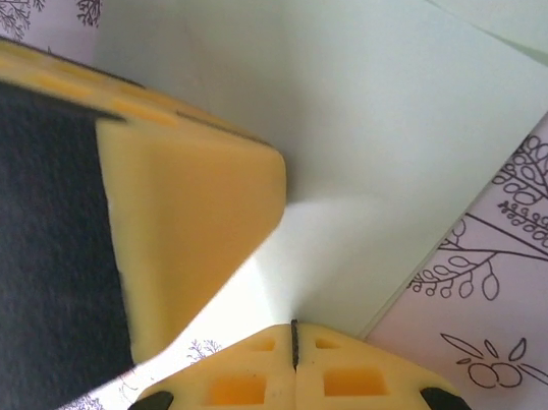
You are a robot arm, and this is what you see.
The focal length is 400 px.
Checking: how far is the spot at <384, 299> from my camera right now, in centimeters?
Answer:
approximately 7.9 centimeters
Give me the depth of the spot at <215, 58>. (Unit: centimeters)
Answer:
approximately 8.4 centimeters
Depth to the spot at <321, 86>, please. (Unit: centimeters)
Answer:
approximately 7.3 centimeters
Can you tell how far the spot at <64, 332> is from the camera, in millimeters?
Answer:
approximately 52 millimeters
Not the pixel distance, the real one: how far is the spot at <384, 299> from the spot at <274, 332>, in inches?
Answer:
approximately 1.0 inches
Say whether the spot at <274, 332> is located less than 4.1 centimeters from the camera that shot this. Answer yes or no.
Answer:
no
